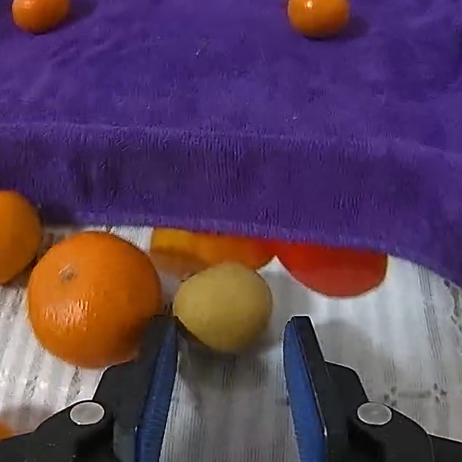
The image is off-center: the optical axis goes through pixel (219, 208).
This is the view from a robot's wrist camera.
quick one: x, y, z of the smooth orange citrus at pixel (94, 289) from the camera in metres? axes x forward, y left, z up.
(0.114, 0.036, -0.020)
